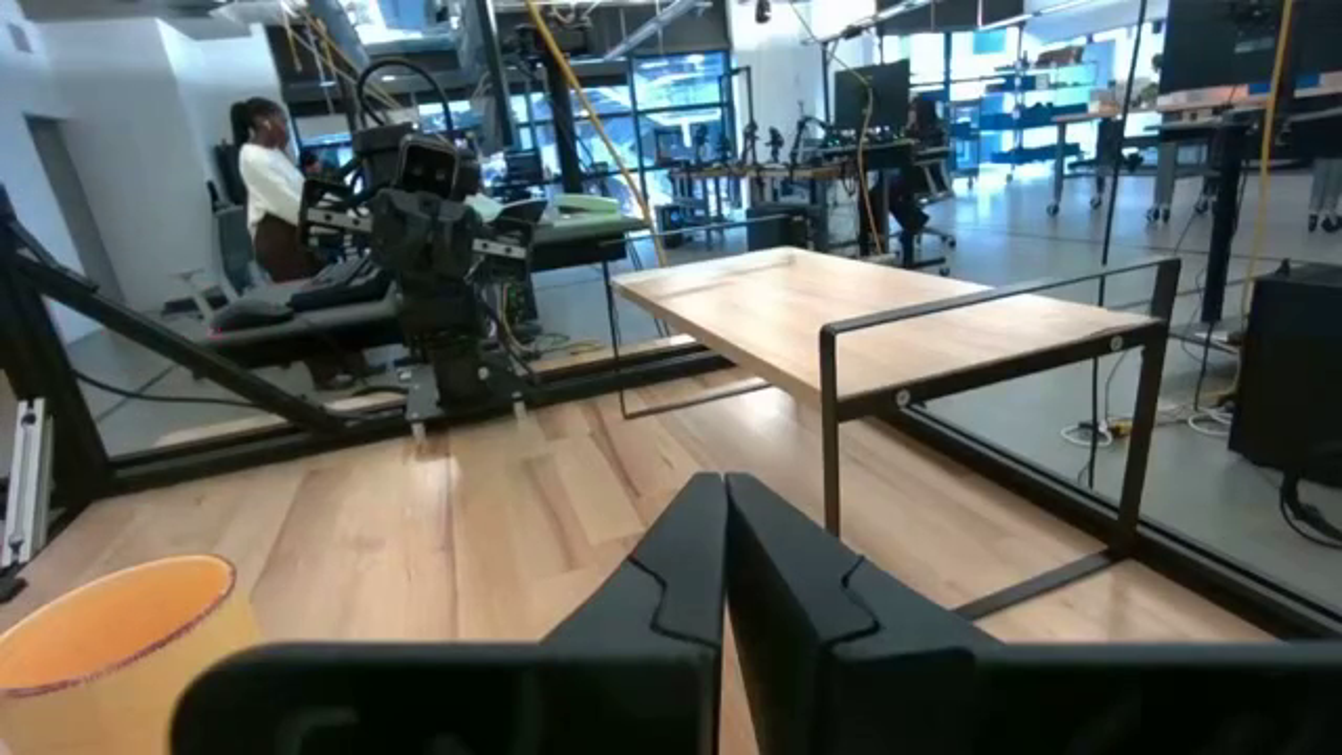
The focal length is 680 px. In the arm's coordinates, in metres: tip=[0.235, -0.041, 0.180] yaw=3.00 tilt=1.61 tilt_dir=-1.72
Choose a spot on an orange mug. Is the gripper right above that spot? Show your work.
Orange mug: pixel (76, 684)
Where the gripper would land: below the picture
Offset right in the picture ≈ -0.234 m
Offset up in the picture ≈ 0.098 m
Picture right, in the arm's axes = (cos(yaw), sin(yaw)) = (cos(3.00), sin(3.00)) = (-0.990, 0.141)
Picture up, in the arm's axes = (-sin(yaw), cos(yaw)) = (-0.141, -0.990)
Move = offset right · picture right + offset up · picture up = -0.234 · (-0.990, 0.141) + 0.098 · (-0.141, -0.990) = (0.218, -0.130) m
Target = tip + move = (0.235, -0.041) + (0.218, -0.130) = (0.453, -0.171) m
Length of the move = √(0.218² + (-0.130)²) = 0.254 m
Lined up (within 0.02 m)? 0.254 ≥ 0.02, so no
